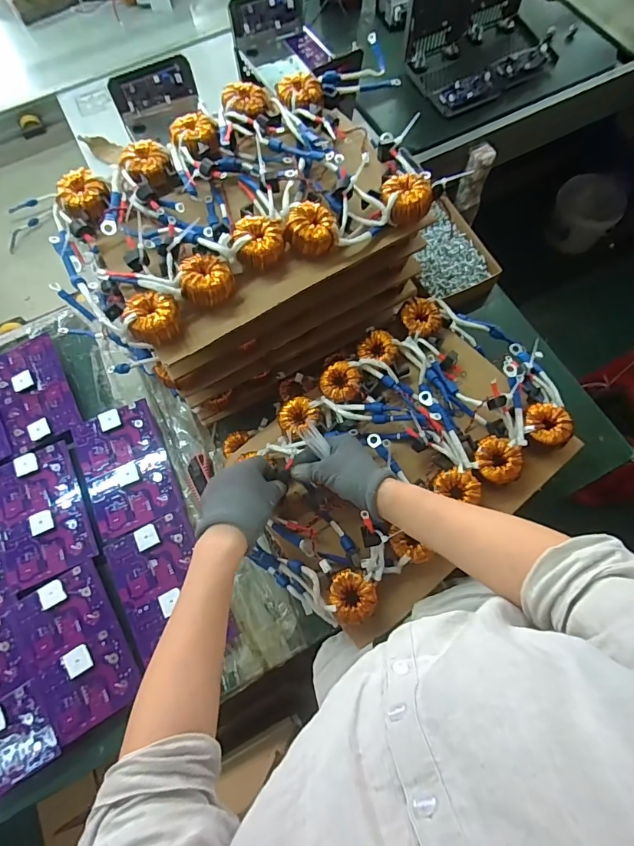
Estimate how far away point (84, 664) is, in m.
0.598
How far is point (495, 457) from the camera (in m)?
0.550
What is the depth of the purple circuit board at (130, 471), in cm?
69.3
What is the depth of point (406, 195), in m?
0.537
